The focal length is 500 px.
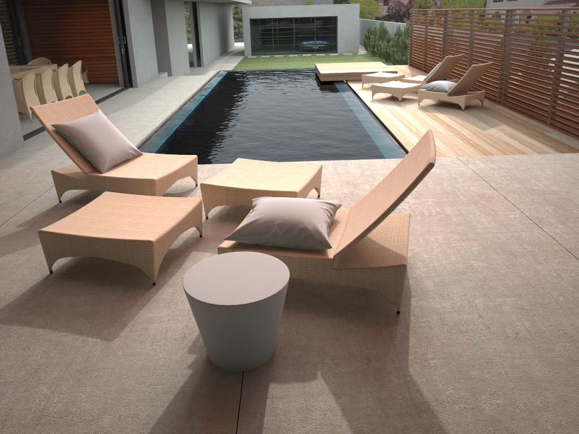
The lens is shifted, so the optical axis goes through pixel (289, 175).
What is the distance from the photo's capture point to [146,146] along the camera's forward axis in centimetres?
730

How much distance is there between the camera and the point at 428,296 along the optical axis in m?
2.74

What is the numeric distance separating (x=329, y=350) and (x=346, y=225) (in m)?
0.84

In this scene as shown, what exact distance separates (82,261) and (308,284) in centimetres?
149

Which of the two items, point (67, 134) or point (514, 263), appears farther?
point (67, 134)

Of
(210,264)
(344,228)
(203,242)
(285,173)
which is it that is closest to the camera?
(210,264)

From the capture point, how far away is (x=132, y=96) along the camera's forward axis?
11.7 m

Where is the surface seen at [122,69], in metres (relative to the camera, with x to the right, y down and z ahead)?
(-4.36, -2.75, 13.04)

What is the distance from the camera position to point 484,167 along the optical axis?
489 cm

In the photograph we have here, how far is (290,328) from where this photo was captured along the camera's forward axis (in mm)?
2500

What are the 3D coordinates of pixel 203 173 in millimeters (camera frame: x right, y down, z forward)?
(-849, -13, 4951)

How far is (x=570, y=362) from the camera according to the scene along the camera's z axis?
221cm

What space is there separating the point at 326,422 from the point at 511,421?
706 mm

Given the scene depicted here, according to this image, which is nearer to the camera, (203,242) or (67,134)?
(203,242)

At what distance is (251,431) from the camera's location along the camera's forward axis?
189 centimetres

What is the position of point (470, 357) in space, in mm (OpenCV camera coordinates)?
(817, 825, 2253)

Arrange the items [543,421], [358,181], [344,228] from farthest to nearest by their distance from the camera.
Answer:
[358,181] > [344,228] > [543,421]

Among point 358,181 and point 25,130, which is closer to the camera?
point 358,181

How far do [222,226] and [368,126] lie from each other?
488 centimetres

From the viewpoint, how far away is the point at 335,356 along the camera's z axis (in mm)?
2287

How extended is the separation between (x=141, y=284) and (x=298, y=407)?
4.41 feet

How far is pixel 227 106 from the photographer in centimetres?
1019

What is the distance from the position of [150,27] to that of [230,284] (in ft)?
45.4
